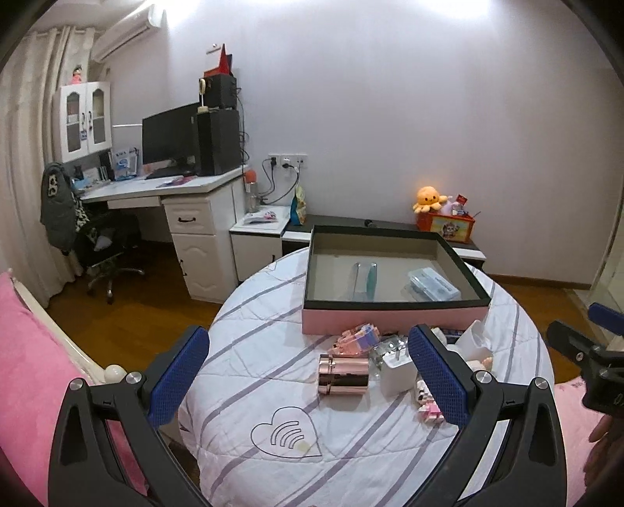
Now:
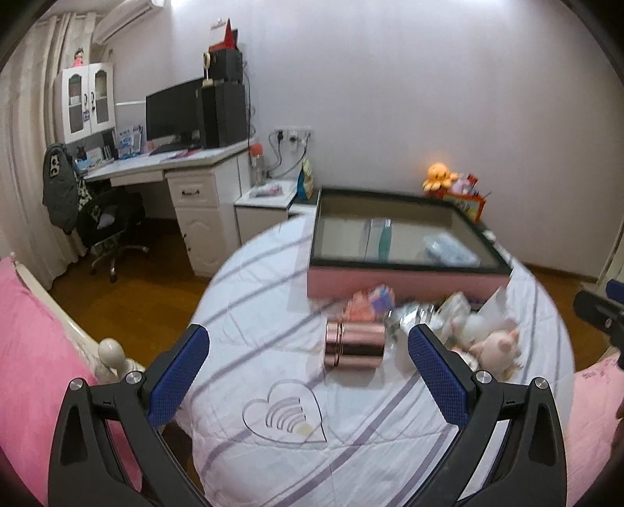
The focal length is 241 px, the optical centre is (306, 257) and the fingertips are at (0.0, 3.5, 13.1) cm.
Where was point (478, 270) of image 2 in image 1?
[458, 303]
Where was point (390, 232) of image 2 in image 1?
[376, 272]
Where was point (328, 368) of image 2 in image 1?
[321, 396]
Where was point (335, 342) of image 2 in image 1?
[327, 373]
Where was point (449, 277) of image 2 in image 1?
[430, 311]
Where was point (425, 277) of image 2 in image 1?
[408, 312]
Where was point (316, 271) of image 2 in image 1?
[309, 311]
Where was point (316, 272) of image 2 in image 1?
[310, 312]
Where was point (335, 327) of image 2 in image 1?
[327, 360]
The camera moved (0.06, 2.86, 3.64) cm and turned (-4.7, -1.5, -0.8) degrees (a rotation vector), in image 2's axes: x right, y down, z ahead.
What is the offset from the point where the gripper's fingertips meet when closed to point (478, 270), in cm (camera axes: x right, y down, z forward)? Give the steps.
Same point in image 1: (458, 303)
Lens distortion: too large to triangulate
Depth by eye ≈ 24.3 cm
Right of the camera ≈ 21.4 cm
Down from the camera ≈ 1.6 cm
Offset = (right, down, depth) − fingertips = (21.4, 1.6, 24.3) − (0.0, 3.5, 13.1) = (21.4, -1.9, 11.2) cm
Between the fingers? no
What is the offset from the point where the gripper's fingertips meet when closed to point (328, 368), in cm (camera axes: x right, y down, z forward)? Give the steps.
Same point in image 1: (321, 396)
Lens distortion: too large to triangulate
Depth by eye ≈ 20.7 cm
Right of the camera ≈ 2.0 cm
Down from the camera ≈ 10.4 cm
Offset = (right, down, depth) − fingertips = (2.0, 10.4, 20.7) − (0.0, 3.5, 13.1) = (2.0, 6.9, 7.6) cm
Between the fingers? no
